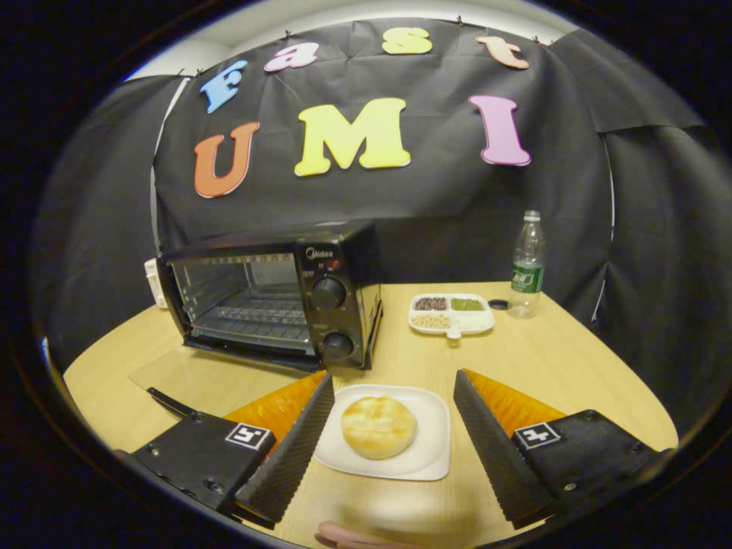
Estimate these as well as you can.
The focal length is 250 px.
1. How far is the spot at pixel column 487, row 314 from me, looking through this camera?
Around 42.9 cm.
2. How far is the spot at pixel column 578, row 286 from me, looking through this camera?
Around 60.3 cm.
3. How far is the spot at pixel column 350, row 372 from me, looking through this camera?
Around 33.1 cm.
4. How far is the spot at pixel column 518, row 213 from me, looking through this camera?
Around 59.9 cm.
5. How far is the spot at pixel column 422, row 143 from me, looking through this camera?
Around 60.3 cm.
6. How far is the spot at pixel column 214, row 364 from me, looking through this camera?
Around 34.7 cm.
